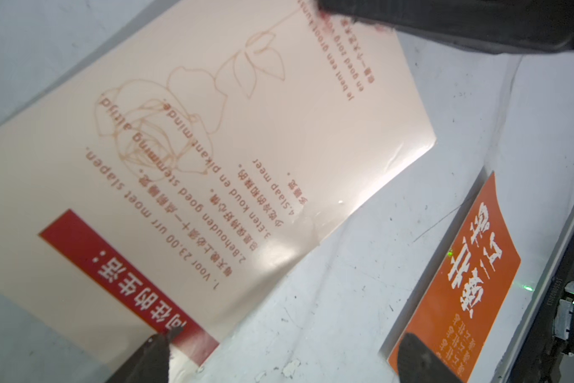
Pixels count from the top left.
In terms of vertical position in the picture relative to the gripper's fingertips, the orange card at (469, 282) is further up.
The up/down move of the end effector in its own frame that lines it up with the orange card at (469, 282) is 2.3 in down.
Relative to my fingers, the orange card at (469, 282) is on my right.
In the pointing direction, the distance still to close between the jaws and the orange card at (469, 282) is 3.4 in.
